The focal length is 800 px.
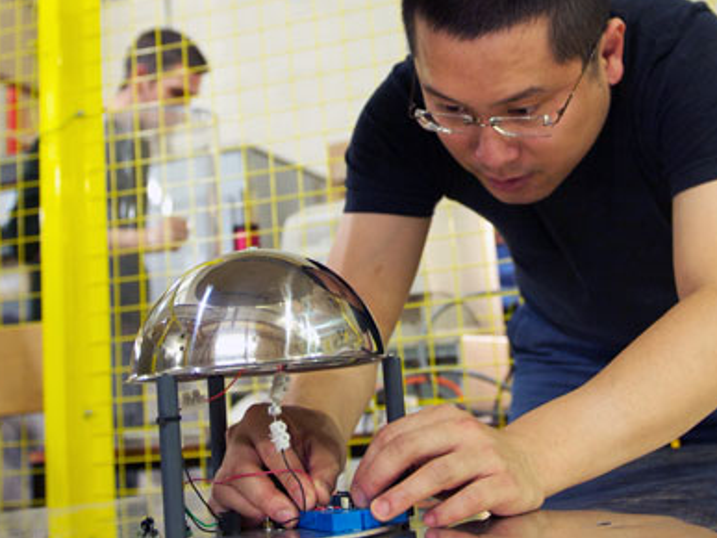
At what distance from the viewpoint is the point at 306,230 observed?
2.03 m

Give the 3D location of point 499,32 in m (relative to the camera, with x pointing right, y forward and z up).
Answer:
(0.14, 0.81, 0.24)

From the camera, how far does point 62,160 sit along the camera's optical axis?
1.77 meters

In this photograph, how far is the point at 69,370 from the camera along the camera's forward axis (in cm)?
172

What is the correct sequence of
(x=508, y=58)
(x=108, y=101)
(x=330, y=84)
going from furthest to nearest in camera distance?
(x=330, y=84), (x=108, y=101), (x=508, y=58)

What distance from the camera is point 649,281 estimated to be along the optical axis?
3.91 ft

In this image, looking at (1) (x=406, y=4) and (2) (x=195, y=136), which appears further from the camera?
(2) (x=195, y=136)

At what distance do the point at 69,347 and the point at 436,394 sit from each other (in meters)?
0.85

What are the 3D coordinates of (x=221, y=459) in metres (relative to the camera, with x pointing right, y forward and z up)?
(-0.13, 0.77, -0.18)

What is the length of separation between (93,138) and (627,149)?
1.19 metres

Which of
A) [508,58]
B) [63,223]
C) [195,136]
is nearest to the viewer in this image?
[508,58]

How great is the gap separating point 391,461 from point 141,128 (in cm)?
192

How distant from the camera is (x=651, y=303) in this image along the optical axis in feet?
3.95

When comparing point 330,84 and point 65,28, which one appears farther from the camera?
point 330,84

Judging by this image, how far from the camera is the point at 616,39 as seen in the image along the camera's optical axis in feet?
3.23

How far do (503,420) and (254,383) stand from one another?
0.66 m

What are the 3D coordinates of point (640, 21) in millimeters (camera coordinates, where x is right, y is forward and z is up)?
(378, 1057, 332)

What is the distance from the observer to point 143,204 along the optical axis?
6.86 ft

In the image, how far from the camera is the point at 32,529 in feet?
2.87

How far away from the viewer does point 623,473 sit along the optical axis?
3.07 ft

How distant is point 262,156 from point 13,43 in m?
2.49

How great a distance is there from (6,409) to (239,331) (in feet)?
5.33

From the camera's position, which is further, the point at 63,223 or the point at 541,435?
the point at 63,223
